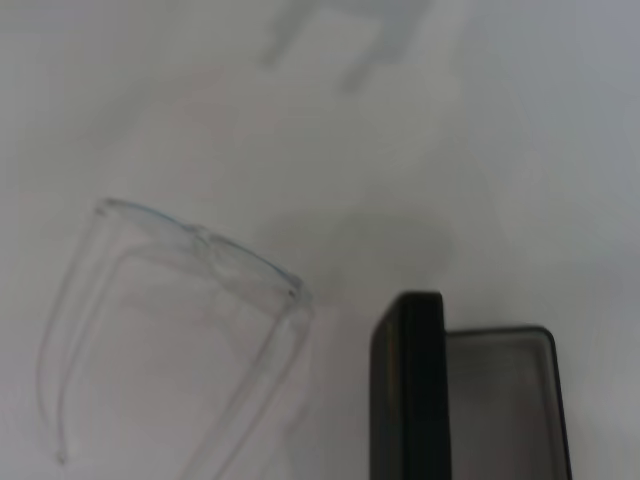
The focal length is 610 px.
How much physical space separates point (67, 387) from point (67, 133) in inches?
7.90

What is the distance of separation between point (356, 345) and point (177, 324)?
0.364 ft

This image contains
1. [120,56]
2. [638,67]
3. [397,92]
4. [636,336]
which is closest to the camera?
[636,336]

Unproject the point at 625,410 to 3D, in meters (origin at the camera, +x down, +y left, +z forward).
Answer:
(0.072, -0.134, 0.264)

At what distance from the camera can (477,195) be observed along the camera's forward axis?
0.328 meters

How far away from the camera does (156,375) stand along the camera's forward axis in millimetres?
350

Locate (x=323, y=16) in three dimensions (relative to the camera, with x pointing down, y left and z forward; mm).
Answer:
(-158, -7, 426)

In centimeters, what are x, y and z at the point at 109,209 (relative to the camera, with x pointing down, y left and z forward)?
(-2.3, 13.9, 41.8)

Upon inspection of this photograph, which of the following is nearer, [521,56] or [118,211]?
[521,56]

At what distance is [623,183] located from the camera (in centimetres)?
30.4

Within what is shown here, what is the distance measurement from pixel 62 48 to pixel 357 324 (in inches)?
14.47

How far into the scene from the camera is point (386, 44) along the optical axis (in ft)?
1.296

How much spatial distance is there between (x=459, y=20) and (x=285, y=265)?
18.8 centimetres

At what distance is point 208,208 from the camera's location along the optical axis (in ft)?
1.274

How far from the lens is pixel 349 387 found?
0.309 m

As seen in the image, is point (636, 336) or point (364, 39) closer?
point (636, 336)

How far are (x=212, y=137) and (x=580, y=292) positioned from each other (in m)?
0.249

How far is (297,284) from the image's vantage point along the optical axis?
34.3 centimetres

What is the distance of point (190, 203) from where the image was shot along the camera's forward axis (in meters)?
0.395

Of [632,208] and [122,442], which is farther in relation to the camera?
[122,442]

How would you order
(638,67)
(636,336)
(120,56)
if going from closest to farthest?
(636,336)
(638,67)
(120,56)

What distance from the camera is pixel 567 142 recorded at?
32.3 cm

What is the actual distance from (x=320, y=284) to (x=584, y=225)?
0.452 feet
